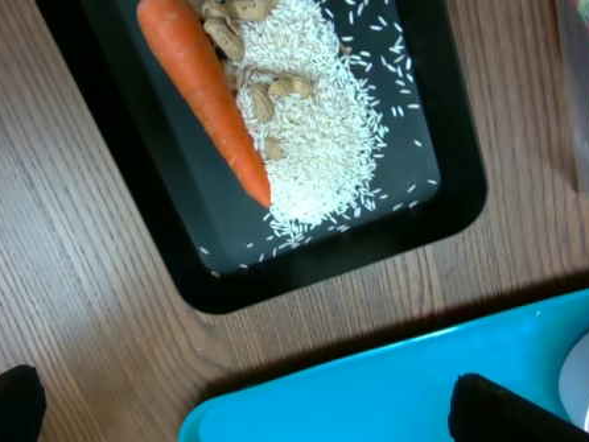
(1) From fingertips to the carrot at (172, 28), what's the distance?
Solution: The straight-line distance between the gripper tips and the carrot at (172, 28) is 7.7 inches.
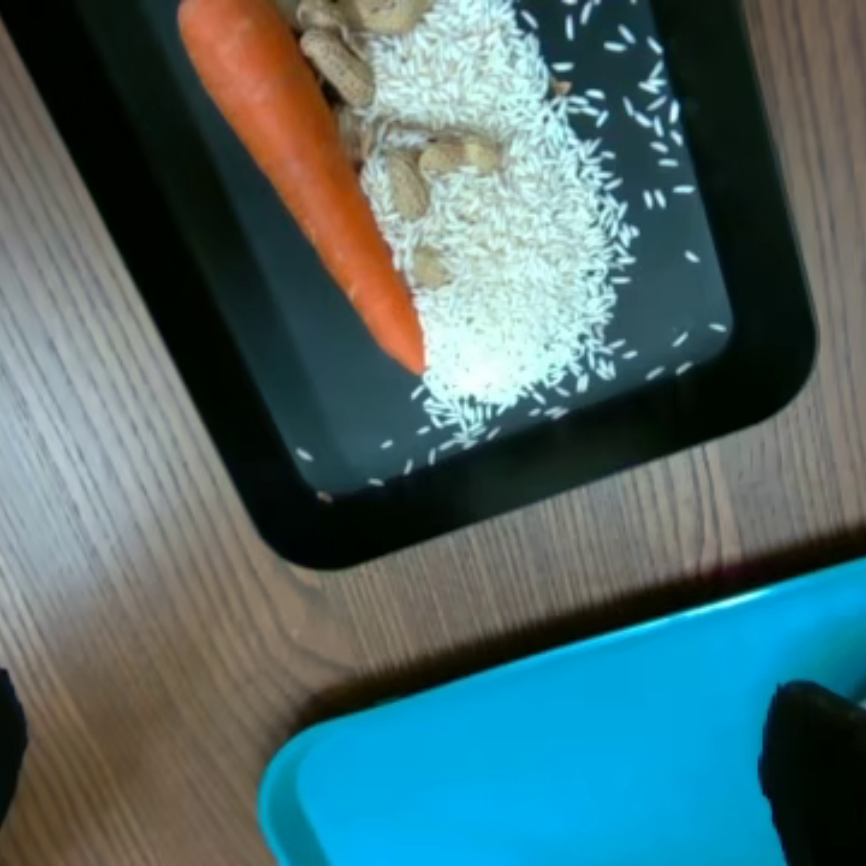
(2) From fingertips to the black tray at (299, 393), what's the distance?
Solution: The straight-line distance between the gripper tips and the black tray at (299, 393) is 7.8 inches.
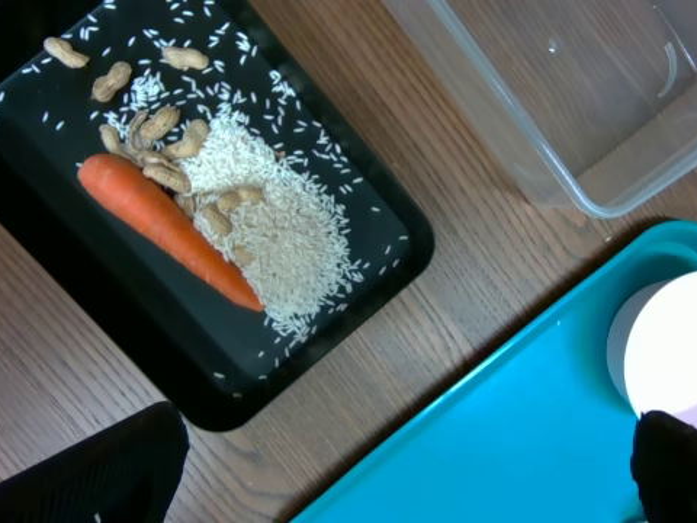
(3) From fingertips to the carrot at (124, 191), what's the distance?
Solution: The straight-line distance between the gripper tips and the carrot at (124, 191) is 10.3 inches.
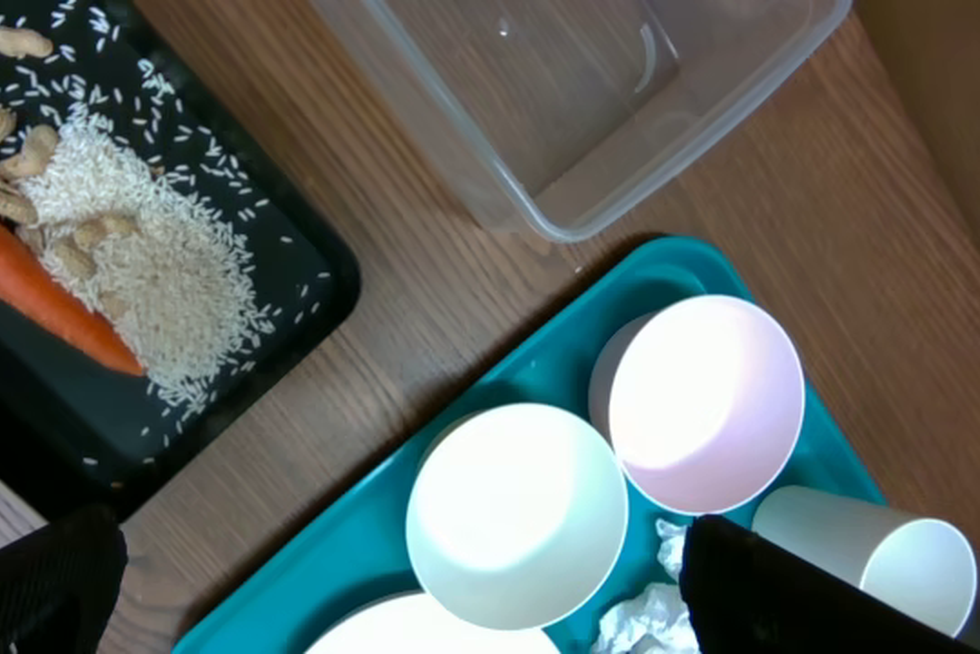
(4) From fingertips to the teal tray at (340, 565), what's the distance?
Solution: The straight-line distance between the gripper tips and the teal tray at (340, 565) is 10.2 inches.
